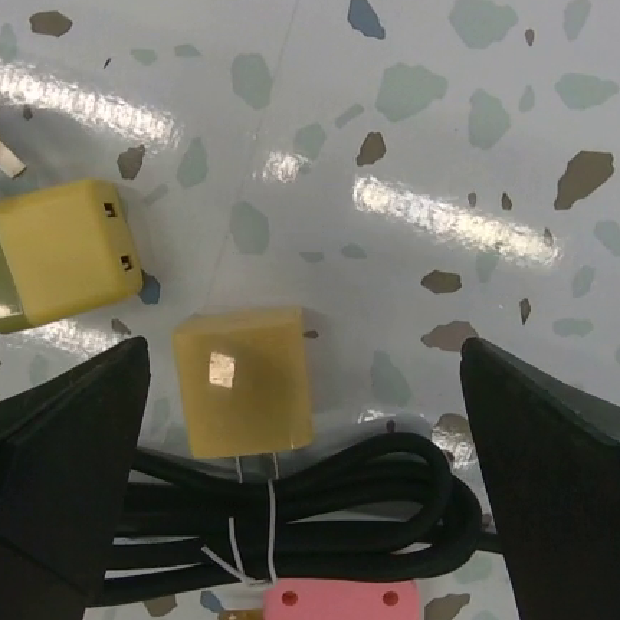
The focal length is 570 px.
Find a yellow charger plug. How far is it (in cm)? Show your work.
Position in the image: (49, 252)
Opposite edges: (31, 192), (70, 315)
Size in the image = sqrt((70 - 31)^2 + (315 - 192)^2) = 129 px
Actual size ≈ 3.9 cm
Depth = focal length * actual size / size in the image = 570 * 3.9 / 129 = 17.2 cm
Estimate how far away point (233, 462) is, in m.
0.21
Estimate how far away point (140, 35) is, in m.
0.19
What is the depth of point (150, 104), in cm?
19.1
